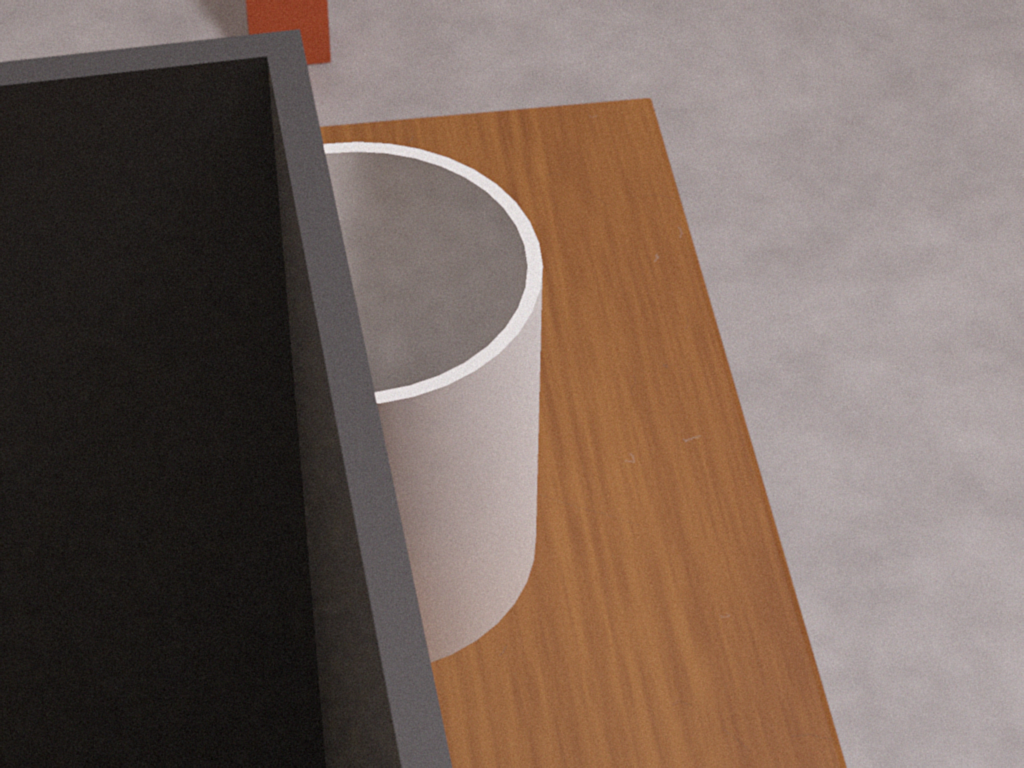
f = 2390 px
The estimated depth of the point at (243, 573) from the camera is 42.2 cm.
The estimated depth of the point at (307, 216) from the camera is 31.8 cm.
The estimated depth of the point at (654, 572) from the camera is 56.0 cm.
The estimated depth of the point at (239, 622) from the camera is 43.1 cm.
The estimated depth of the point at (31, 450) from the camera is 39.0 cm.
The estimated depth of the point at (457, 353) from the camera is 56.4 cm.
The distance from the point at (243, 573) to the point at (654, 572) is 16.1 cm.
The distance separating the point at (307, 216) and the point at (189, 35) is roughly 157.8 cm.
